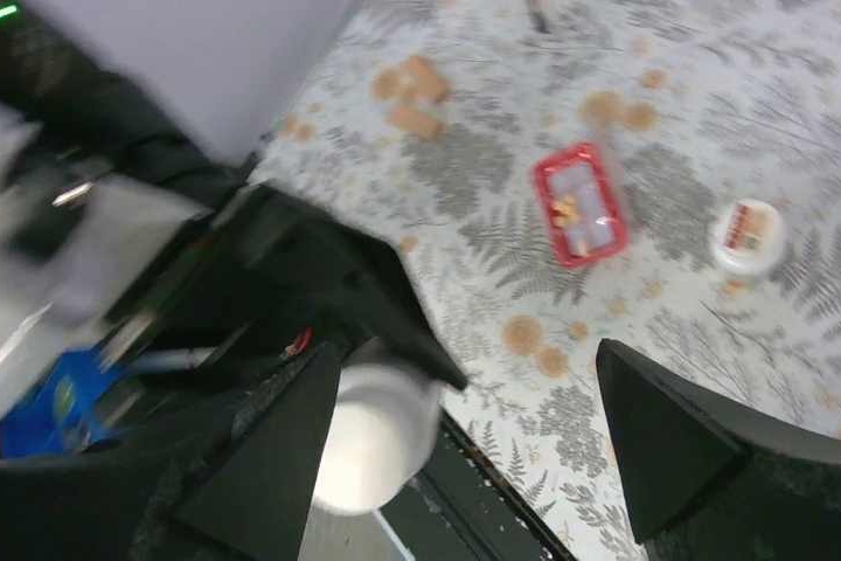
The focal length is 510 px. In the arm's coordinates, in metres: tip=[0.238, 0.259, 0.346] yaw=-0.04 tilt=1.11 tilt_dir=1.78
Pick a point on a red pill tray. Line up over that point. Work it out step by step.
Red pill tray: pixel (569, 175)
Where the gripper would land: (646, 364)
Error right in the picture: about -0.059 m
Error up in the picture: about 0.185 m
Picture right, in the arm's axes = (cos(yaw), sin(yaw)) = (cos(-0.04), sin(-0.04)) = (0.999, -0.040)
Picture up, in the arm's axes = (-sin(yaw), cos(yaw)) = (0.040, 0.999)
Move = error right * picture right + error up * picture up = -0.059 * (0.999, -0.040) + 0.185 * (0.040, 0.999) = (-0.052, 0.187) m
Goal = tip + move = (0.238, 0.259) + (-0.052, 0.187) = (0.186, 0.446) m
Distance to move = sqrt((-0.052)^2 + 0.187^2) = 0.194 m
Lined up already (within 0.02 m)? 0.194 >= 0.02, so no
